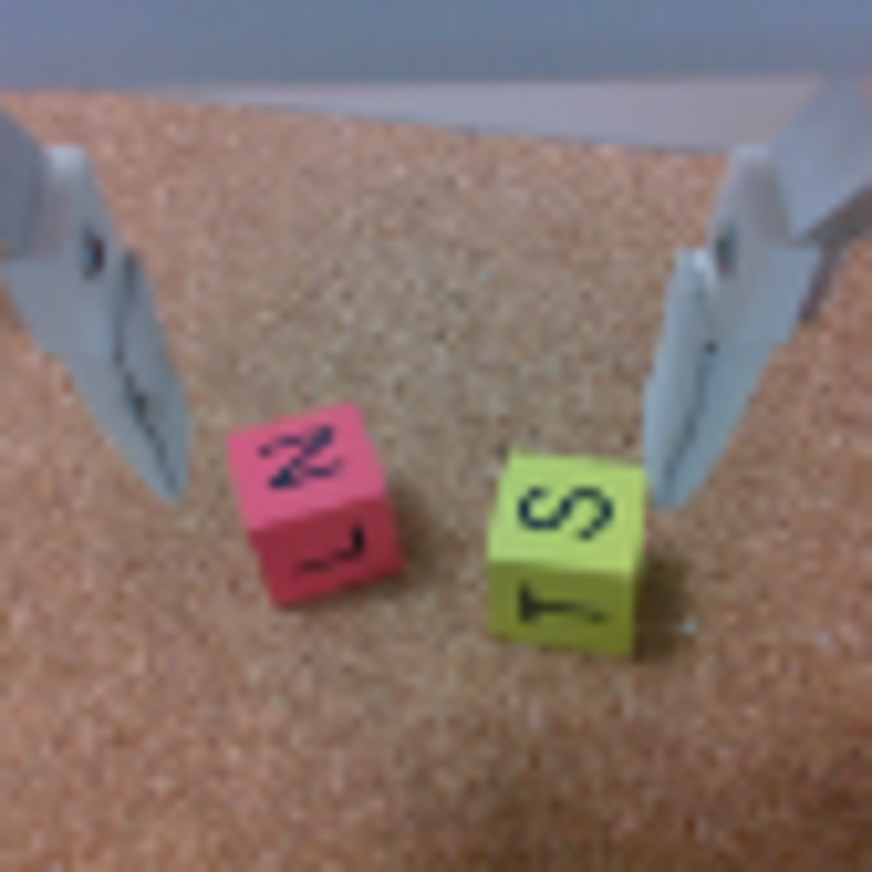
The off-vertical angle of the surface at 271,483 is 88°.
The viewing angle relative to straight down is 43°.
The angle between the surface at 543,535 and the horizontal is 3°.
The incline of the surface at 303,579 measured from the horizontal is 88°.
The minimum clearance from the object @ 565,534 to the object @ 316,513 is 2.4cm.
